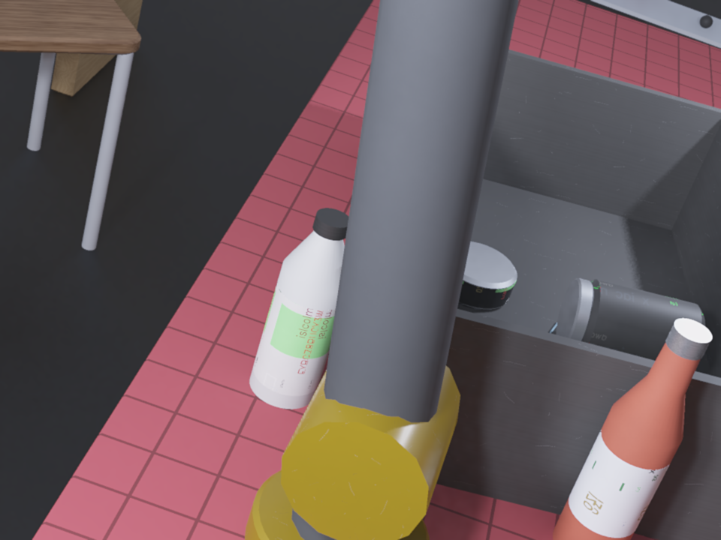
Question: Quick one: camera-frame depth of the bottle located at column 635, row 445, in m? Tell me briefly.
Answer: The depth is 1.04 m.

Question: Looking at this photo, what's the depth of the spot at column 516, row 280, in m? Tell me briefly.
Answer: It's about 1.46 m away.

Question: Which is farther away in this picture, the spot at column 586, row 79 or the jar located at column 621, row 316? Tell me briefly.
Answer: I'd go with the spot at column 586, row 79.

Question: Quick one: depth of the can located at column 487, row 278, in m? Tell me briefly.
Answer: It's roughly 1.38 m from the lens.

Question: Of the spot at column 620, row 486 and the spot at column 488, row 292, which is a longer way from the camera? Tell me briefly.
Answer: It would be the spot at column 488, row 292.

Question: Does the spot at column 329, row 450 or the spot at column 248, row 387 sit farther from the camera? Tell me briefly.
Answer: Farther: the spot at column 248, row 387

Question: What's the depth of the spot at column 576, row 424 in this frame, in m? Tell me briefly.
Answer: Its depth is about 1.10 m.

